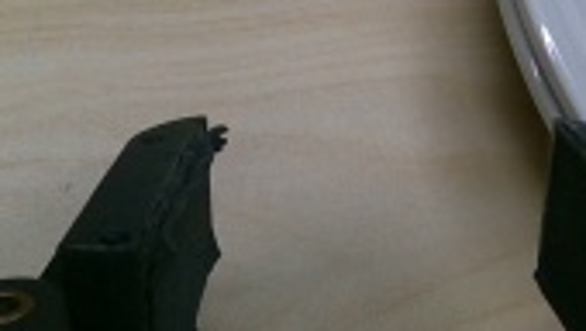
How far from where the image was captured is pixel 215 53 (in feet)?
0.462

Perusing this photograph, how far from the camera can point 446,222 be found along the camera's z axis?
135 millimetres

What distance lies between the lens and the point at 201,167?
9.2 cm

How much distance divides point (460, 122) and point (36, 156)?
0.257ft

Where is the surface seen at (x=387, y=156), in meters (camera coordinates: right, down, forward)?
(0.018, -0.002, 0.139)

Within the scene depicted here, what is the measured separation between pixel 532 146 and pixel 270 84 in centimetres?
5.3

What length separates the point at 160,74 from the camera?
0.448ft

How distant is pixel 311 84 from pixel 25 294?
81 mm

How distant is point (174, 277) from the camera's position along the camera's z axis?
0.080 m

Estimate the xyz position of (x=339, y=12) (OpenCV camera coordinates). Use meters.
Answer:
(0.010, -0.031, 0.151)

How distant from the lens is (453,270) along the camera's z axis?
13.1 cm

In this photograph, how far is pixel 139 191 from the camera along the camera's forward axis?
0.083 metres

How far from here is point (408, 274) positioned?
0.129m

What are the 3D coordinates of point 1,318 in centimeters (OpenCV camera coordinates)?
(-2.7, 1.4, 7.0)

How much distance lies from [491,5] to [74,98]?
9.0 centimetres

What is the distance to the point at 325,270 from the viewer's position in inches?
4.99

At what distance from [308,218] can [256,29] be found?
40mm
